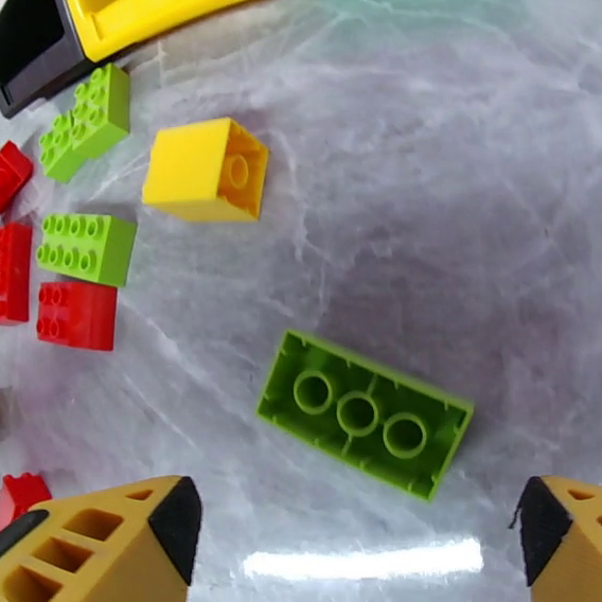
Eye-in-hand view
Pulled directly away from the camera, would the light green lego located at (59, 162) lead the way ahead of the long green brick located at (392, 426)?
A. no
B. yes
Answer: B. yes
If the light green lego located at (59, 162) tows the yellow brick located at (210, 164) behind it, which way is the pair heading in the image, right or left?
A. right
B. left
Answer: B. left
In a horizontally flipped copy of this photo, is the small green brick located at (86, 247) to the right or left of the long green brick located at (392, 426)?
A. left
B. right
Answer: B. right
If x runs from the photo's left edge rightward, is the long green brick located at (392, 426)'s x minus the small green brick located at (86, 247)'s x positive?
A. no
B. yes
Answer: B. yes
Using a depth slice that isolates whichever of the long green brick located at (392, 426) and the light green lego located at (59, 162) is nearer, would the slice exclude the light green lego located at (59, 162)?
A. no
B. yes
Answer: B. yes
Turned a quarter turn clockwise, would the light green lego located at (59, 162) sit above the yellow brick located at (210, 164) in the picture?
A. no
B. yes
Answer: B. yes
